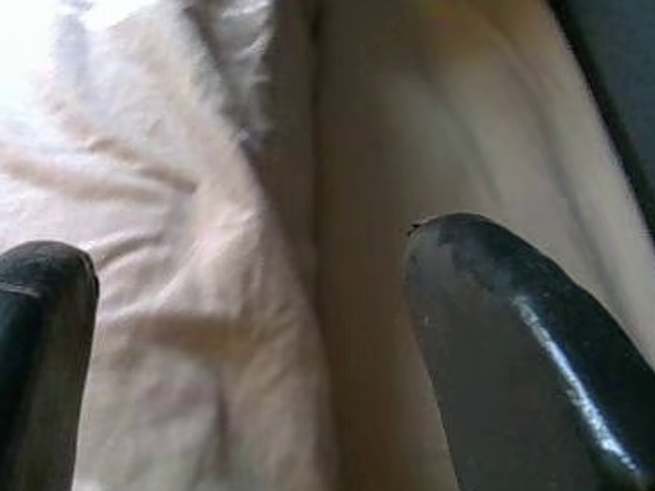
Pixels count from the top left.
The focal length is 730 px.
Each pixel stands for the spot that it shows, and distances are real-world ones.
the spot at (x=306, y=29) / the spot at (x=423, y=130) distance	4.0 inches.
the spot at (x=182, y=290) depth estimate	9.4 inches.
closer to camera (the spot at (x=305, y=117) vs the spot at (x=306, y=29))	The spot at (x=305, y=117).
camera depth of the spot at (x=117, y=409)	8.3 inches.
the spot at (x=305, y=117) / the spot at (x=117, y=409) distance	8.7 inches.
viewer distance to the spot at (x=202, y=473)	8.0 inches.
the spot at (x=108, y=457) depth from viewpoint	7.9 inches.
